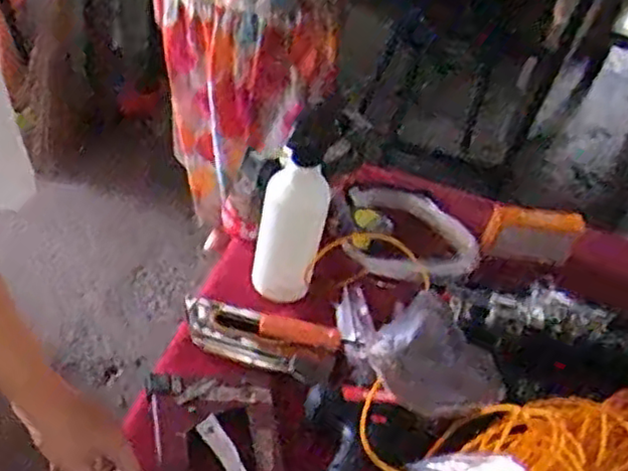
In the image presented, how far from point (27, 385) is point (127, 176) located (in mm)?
1403

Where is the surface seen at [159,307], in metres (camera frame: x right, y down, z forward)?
(-0.407, 0.188, 1.790)

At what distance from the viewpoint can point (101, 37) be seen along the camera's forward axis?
6.574 feet

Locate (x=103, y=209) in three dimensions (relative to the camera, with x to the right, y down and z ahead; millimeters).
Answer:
(-579, -74, 1865)

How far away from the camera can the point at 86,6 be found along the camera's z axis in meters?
2.045

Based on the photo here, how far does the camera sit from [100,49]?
1.976 meters

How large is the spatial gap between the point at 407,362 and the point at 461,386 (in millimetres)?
54

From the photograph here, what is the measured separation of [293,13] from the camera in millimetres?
1445

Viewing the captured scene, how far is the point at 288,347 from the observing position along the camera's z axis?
0.753 metres

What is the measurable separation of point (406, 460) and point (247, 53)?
1.076 metres

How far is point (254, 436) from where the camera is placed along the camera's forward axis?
25.60 inches

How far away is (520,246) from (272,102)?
2.351 feet

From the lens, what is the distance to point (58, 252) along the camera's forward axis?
1.846 m

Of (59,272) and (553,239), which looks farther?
(59,272)

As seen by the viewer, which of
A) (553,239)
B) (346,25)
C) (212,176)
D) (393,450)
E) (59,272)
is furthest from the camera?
(59,272)

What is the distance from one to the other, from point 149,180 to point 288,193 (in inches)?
46.10

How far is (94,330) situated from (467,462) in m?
1.388

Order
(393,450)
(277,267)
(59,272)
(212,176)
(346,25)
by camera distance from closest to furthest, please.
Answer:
(393,450), (277,267), (346,25), (212,176), (59,272)

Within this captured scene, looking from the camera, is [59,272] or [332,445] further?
[59,272]

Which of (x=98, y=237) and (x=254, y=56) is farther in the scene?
(x=98, y=237)

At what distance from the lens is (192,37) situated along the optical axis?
60.42 inches

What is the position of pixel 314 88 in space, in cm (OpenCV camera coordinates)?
(-0.8, -30.5, 153.9)

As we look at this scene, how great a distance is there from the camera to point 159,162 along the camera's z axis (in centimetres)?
183.7
